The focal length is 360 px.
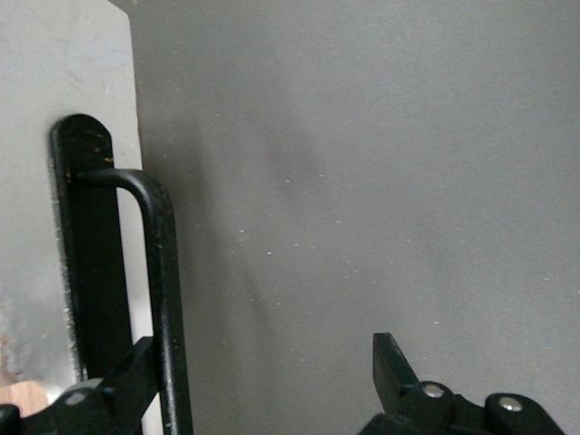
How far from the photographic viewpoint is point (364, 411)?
11.43 inches

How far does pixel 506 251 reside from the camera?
25.3cm

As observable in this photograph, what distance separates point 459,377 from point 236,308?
0.18 meters

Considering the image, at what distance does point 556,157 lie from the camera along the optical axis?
240 millimetres

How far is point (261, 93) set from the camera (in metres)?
0.28

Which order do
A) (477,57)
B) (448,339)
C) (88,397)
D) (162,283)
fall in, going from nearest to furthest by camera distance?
(88,397), (162,283), (477,57), (448,339)

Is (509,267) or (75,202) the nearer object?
(75,202)

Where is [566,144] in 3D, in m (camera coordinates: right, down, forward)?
(0.185, -0.049, 0.238)

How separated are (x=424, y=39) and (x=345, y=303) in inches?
7.90

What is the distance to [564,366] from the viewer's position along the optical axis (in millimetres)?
254

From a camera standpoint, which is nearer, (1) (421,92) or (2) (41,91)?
(2) (41,91)

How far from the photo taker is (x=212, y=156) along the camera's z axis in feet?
0.96

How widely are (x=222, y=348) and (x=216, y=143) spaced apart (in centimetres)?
17.5

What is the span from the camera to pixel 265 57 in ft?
0.89

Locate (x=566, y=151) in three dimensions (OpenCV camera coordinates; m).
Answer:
(0.186, -0.044, 0.238)

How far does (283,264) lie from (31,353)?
7.18 inches

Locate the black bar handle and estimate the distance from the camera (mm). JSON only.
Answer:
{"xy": [165, 275], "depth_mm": 134}

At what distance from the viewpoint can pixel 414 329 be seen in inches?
10.78
